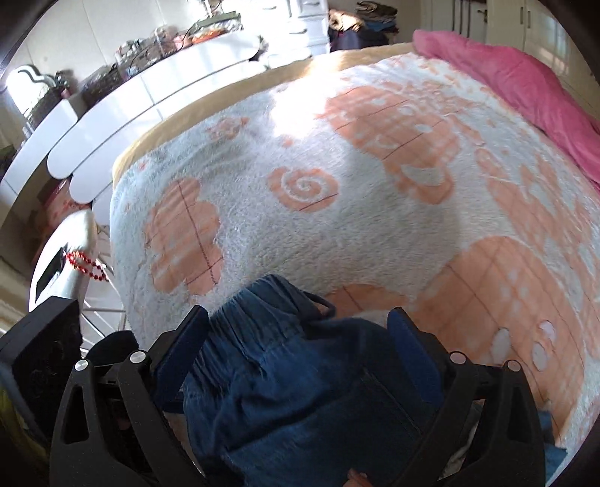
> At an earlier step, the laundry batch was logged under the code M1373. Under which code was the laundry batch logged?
The laundry batch was logged under the code M1373.
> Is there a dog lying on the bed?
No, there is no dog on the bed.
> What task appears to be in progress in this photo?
Handling or folding a garment
> Is the gathered waistband seen at (255, 311) in front of the point at (469, 119), as seen from the camera?
yes
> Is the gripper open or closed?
Open
